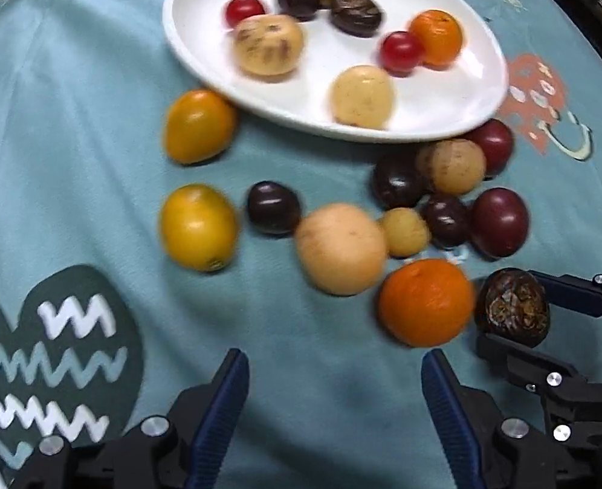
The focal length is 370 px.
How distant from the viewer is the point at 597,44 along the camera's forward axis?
2.265 ft

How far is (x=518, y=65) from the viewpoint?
288 mm

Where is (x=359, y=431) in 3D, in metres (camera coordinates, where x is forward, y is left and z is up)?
(0.158, -0.026, -0.088)

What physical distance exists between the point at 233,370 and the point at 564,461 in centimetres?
9.3

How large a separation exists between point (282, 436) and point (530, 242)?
199 mm

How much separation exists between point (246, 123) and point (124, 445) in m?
0.188

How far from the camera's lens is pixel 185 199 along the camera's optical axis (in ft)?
0.516

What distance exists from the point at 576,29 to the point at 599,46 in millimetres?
589

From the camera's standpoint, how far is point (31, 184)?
0.177m

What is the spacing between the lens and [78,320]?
15.8cm

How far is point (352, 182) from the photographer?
211mm

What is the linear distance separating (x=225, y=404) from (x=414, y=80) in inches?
9.57

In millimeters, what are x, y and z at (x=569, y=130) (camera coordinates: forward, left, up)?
(271, -249, 112)

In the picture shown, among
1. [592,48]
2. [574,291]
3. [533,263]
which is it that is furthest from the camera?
[592,48]

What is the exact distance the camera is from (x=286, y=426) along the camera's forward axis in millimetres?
155

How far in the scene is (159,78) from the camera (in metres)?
0.216

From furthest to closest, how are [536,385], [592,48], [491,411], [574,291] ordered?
[592,48]
[574,291]
[536,385]
[491,411]

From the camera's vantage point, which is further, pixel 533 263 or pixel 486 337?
pixel 533 263

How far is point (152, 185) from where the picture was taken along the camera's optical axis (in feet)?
0.622

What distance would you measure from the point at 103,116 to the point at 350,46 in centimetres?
17.9

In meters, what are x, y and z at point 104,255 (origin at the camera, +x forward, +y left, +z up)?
(0.171, 0.101, -0.005)

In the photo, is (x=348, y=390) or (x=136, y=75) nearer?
(x=348, y=390)

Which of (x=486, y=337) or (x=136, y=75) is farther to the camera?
(x=136, y=75)
